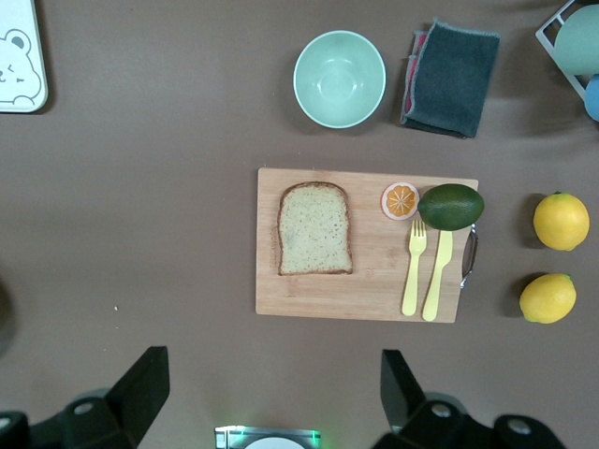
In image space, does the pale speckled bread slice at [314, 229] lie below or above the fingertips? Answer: In the picture, the pale speckled bread slice at [314, 229] is above the fingertips.
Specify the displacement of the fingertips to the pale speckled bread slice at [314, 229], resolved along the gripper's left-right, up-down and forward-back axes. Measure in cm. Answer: Seen from the gripper's frame, the fingertips reach the pale speckled bread slice at [314, 229] by moving 3.5cm right, 0.8cm up and 39.8cm forward.
